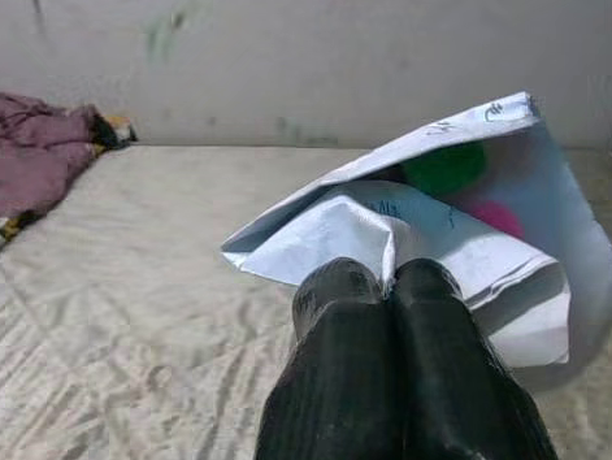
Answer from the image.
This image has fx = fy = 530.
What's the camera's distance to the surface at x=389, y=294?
I'd say 3.6 inches.
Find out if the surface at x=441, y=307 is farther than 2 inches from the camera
yes
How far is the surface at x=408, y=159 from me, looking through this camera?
About 4.9 inches.
